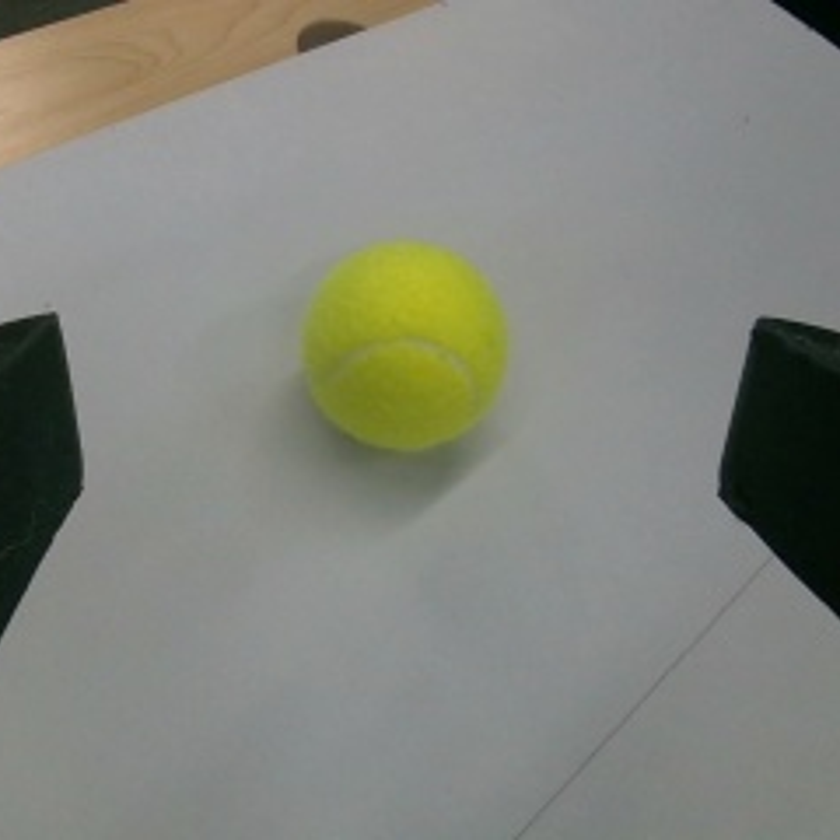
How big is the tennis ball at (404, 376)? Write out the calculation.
Actual size ~ 6.3 cm
Edges: (404, 243), (404, 449)
Apparent size = 449 - 243 = 206 px
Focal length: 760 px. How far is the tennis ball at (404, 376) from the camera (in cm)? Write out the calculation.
Distance from the camera = focal length * actual size / apparent size = 760 * 6.3 / 206 = 23.2 cm
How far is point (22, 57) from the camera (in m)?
0.37
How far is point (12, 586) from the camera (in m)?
0.08
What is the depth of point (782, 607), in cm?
26.0
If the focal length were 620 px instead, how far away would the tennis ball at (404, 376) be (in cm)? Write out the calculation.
Distance from the camera = focal length * actual size / apparent size = 620 * 6.3 / 206 = 19.0 cm
